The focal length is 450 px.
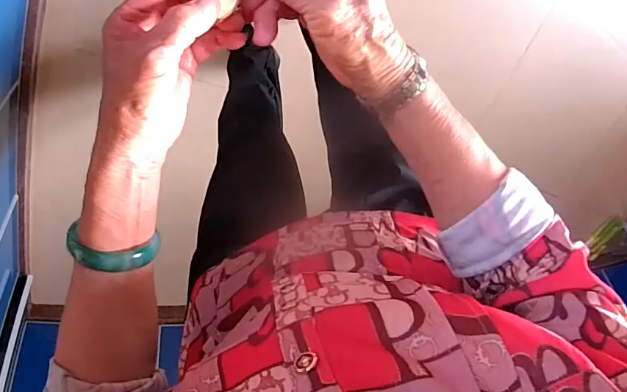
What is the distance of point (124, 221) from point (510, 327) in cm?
23.0

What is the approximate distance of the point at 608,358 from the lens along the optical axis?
0.198 m

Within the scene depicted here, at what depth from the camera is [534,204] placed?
28.9 centimetres

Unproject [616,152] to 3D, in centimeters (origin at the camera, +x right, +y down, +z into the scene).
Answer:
(123.9, -14.7, 152.6)

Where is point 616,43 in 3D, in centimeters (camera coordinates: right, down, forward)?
(98.5, -45.0, 114.4)

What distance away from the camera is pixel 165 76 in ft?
0.793

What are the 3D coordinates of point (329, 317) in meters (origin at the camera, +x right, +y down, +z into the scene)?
(0.009, 0.064, 0.237)

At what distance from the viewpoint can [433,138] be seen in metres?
0.284

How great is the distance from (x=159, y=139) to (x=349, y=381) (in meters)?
0.180

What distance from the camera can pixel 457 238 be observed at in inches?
12.24

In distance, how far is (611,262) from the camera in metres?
1.961

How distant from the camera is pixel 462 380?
7.46 inches

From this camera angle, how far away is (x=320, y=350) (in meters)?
0.214

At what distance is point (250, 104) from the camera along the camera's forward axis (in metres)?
0.782
